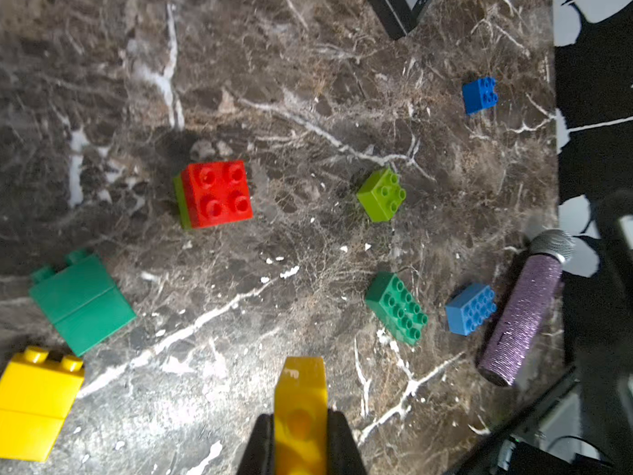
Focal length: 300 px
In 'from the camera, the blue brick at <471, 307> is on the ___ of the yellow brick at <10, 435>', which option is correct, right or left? Right
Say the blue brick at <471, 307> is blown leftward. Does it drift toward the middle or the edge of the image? The middle
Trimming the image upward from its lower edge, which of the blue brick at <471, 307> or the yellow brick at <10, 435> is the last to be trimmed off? The blue brick
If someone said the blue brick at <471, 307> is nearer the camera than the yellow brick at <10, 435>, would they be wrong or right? Wrong
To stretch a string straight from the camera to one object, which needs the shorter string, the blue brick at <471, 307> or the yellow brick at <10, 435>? The yellow brick
